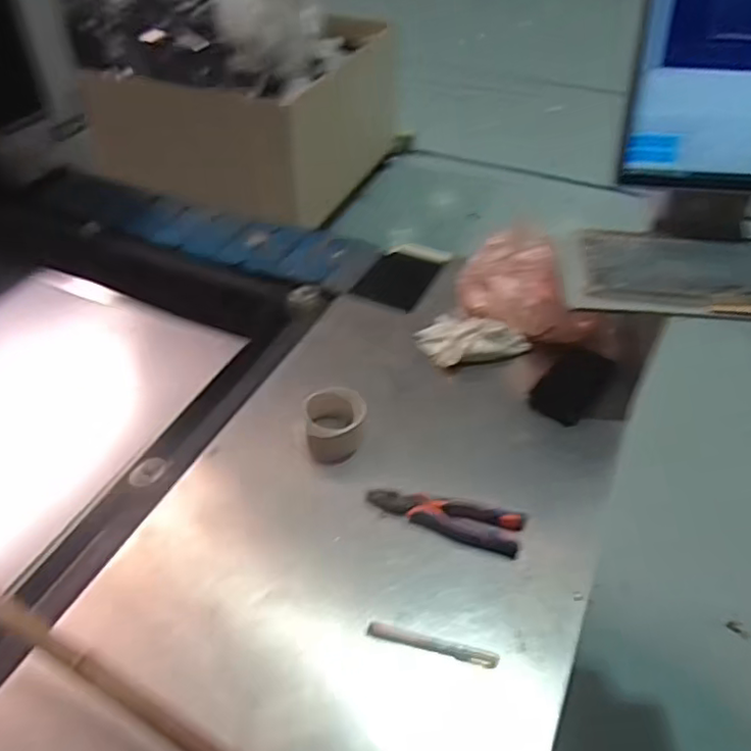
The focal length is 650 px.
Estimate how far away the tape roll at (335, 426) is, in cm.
86.6
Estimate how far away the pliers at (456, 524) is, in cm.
79.7
